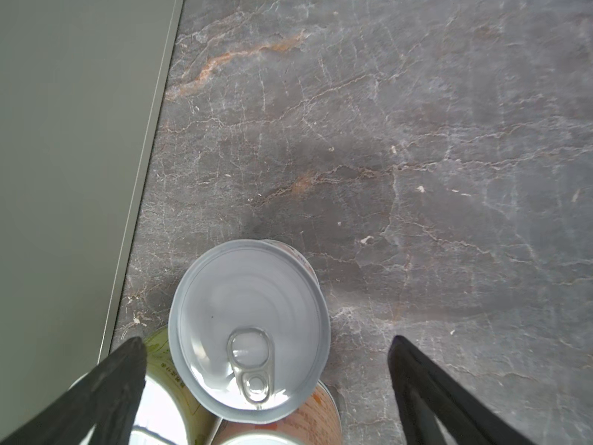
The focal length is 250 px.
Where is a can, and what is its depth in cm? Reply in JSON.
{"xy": [249, 320], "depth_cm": 11.6}
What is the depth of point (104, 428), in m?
0.072
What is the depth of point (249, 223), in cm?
18.0
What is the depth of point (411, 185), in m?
0.165
